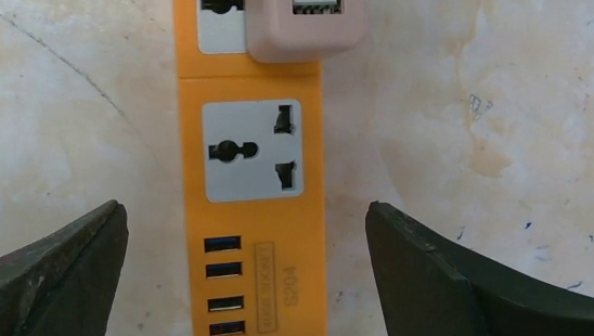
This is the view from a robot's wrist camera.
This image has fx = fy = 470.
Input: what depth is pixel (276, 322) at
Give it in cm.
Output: 17.0 cm
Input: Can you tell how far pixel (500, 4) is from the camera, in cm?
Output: 20.4 cm
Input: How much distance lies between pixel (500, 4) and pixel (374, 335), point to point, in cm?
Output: 15.4 cm
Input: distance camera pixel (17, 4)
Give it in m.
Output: 0.160 m
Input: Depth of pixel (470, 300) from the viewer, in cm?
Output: 8.3 cm
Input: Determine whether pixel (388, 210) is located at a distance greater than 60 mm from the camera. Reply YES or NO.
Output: YES
